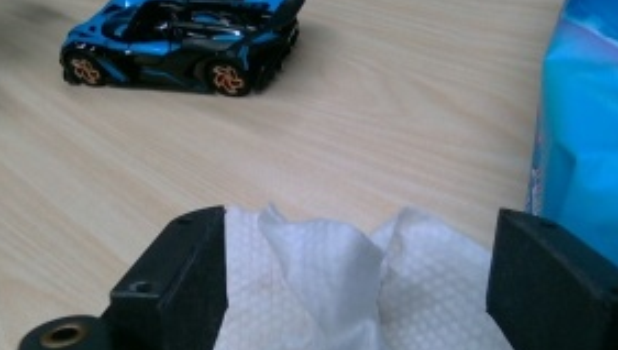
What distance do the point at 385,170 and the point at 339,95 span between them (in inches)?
2.19

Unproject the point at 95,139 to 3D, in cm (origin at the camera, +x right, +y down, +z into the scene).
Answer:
(-10.8, -1.8, 24.4)

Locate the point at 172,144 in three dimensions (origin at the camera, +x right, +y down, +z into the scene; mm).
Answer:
(-66, -15, 232)

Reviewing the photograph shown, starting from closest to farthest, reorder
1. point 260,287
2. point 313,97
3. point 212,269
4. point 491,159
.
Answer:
point 212,269, point 260,287, point 491,159, point 313,97

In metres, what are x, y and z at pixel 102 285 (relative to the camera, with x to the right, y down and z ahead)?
(-0.080, 0.043, 0.182)

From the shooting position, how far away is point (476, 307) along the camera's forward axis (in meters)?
0.148

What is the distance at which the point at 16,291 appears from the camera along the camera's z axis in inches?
7.31

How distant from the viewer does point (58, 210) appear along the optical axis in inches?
8.39

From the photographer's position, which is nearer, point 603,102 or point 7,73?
point 603,102

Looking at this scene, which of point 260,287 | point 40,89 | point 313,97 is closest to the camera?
point 260,287

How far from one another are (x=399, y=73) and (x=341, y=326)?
0.479ft

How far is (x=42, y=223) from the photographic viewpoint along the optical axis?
0.686ft

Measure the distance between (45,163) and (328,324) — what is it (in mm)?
175

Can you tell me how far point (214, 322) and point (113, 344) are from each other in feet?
0.089

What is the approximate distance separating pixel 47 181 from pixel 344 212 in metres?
0.145

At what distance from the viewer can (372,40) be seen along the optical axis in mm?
267

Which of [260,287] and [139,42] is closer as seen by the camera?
[260,287]

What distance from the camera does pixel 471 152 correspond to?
0.200m

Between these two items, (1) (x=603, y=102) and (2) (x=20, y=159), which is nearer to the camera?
(1) (x=603, y=102)

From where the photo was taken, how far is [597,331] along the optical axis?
66mm

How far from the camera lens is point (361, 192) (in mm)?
194

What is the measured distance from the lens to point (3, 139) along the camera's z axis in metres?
0.255

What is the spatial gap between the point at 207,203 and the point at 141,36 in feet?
0.374
